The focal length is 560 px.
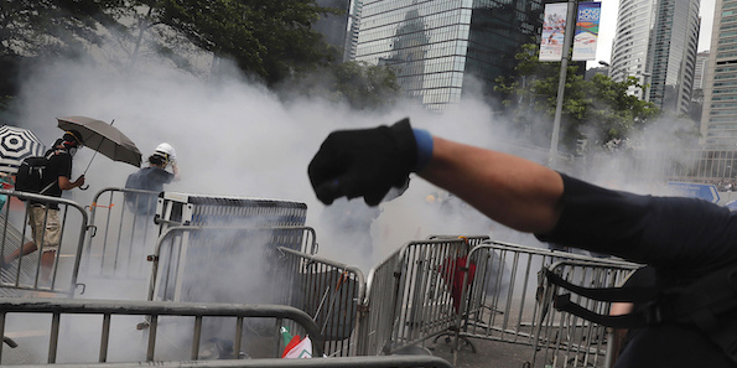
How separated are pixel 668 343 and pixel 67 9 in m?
16.3

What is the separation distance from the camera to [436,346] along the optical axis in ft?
19.0

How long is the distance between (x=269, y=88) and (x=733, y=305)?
1894 cm

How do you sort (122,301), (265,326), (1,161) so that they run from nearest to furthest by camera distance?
(122,301)
(265,326)
(1,161)

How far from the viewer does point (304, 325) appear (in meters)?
2.40

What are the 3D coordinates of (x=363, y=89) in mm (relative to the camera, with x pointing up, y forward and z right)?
(4137, 24729, -232)

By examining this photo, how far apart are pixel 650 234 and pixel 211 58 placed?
1755cm

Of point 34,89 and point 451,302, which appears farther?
point 34,89

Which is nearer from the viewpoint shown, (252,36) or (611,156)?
(252,36)

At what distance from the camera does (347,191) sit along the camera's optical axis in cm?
91

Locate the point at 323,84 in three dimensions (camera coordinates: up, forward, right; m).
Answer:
(3.85, 21.79, -1.75)

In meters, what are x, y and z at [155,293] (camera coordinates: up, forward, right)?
(-0.89, 4.48, -1.75)

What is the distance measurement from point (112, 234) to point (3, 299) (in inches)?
324

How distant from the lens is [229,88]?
56.7 ft

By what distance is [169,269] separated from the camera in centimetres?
428

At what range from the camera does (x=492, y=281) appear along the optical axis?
19.6ft

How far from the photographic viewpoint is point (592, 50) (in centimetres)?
1611

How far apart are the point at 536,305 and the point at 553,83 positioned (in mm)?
26900

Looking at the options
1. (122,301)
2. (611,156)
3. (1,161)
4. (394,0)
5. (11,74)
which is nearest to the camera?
(122,301)

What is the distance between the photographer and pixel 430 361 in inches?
79.9

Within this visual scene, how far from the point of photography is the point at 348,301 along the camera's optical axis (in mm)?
4273

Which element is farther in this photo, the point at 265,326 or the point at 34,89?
the point at 34,89

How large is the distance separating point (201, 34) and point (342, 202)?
10.4 meters
